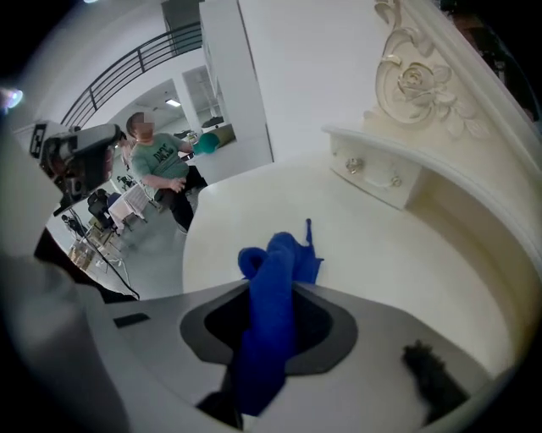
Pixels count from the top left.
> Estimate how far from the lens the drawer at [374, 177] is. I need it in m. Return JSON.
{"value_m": 0.157}
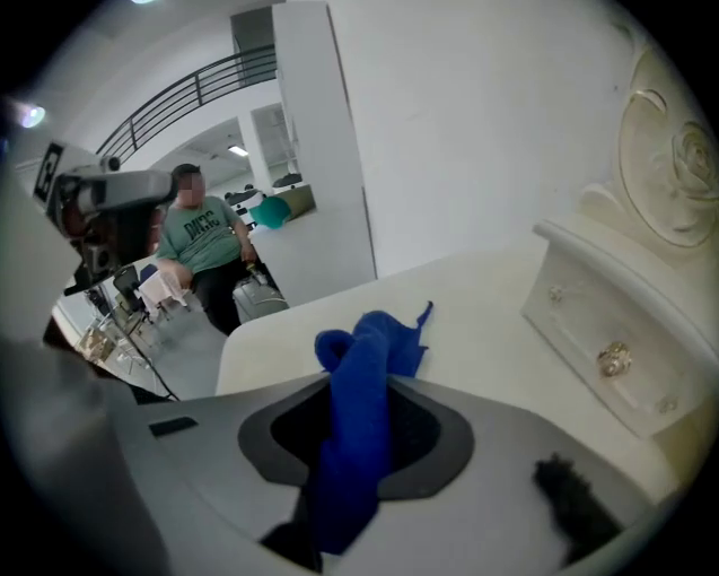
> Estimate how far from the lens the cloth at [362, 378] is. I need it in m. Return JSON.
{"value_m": 0.086}
